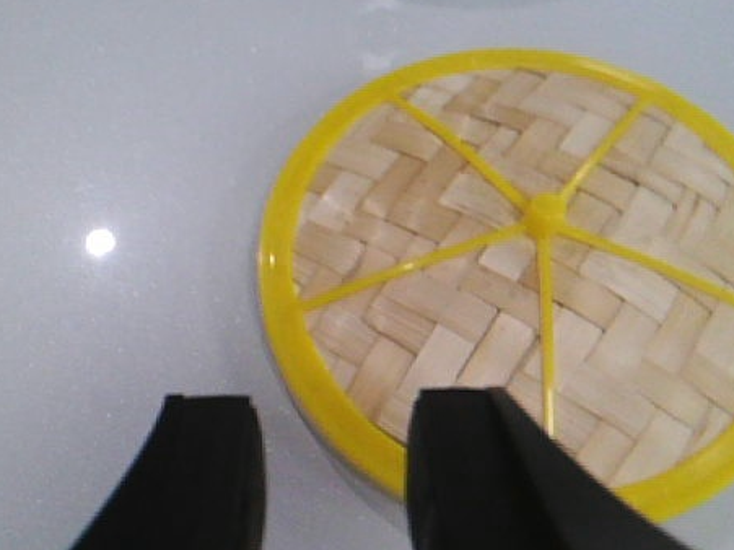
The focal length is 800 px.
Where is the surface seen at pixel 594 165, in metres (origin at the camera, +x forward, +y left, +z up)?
(0.329, -0.092, 0.045)

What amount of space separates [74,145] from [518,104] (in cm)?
20.2

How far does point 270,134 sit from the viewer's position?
1.213 ft

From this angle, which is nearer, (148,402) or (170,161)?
(148,402)

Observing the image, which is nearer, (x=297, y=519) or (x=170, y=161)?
(x=297, y=519)

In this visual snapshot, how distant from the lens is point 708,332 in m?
0.31

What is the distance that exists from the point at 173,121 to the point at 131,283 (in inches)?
3.39

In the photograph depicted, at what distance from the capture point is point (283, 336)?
30.6cm

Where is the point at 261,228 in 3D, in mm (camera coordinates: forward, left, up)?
(326, 43, 19)

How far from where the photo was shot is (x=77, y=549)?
0.08 meters

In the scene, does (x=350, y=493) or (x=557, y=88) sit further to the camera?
(x=557, y=88)

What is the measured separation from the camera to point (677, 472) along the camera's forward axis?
0.29m

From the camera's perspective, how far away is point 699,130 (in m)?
0.35

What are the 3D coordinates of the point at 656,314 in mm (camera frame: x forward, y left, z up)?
(304, -106, -14)

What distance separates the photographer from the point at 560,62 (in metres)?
0.37

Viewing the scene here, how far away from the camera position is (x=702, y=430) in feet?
0.97

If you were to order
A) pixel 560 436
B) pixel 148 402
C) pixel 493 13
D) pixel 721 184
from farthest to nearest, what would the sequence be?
pixel 493 13 > pixel 721 184 > pixel 148 402 > pixel 560 436

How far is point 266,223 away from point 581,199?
0.13 metres

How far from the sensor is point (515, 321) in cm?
29.6

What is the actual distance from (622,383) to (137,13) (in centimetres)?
29.0

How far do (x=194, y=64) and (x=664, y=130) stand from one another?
220 millimetres

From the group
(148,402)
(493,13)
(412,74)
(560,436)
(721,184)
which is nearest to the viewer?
(560,436)

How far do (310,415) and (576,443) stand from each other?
0.09 meters
